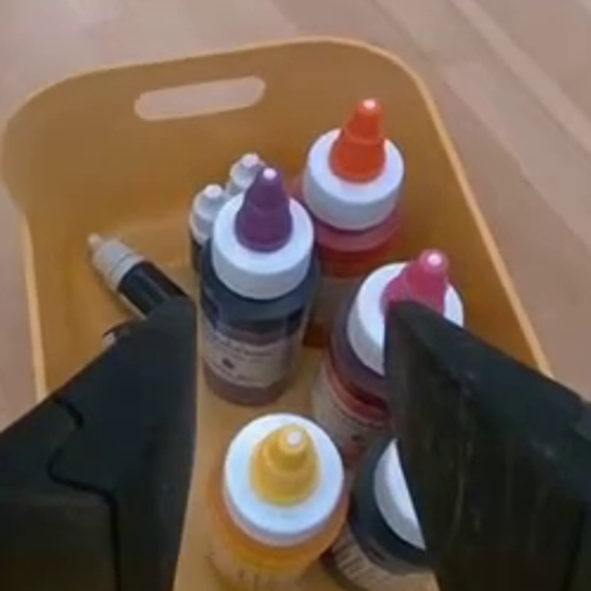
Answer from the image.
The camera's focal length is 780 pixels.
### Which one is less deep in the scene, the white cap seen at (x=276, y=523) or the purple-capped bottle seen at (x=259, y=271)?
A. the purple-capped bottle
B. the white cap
B. the white cap

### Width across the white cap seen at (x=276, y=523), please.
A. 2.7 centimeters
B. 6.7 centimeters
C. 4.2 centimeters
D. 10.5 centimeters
A. 2.7 centimeters

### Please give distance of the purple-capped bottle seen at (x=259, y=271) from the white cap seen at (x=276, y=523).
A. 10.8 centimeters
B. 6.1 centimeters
B. 6.1 centimeters

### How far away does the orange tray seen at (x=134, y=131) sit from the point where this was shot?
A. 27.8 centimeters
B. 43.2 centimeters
A. 27.8 centimeters

